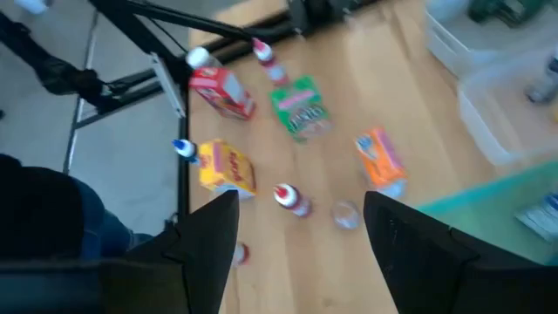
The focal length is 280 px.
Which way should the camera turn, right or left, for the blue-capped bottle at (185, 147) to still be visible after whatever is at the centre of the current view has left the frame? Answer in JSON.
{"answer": "left"}

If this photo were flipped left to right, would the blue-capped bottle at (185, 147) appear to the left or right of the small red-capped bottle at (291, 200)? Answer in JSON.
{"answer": "right"}

